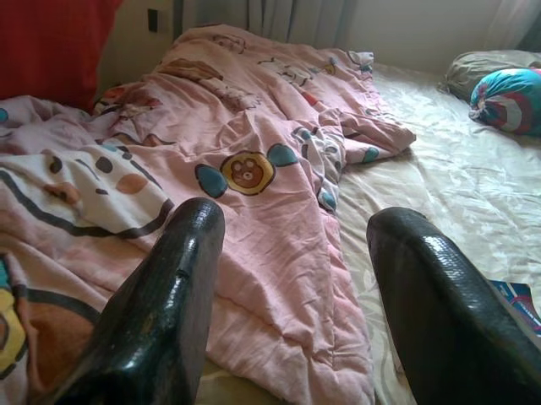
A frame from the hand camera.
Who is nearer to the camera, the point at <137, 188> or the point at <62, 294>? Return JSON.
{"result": "point at <62, 294>"}

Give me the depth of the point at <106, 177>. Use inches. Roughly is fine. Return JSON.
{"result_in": 14}

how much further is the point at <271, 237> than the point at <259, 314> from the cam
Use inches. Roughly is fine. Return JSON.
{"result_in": 3}

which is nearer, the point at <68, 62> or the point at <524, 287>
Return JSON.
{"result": "point at <524, 287>"}

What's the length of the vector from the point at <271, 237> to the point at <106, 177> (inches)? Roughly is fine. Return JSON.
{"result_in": 8}

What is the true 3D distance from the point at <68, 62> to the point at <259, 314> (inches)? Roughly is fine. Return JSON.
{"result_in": 22}

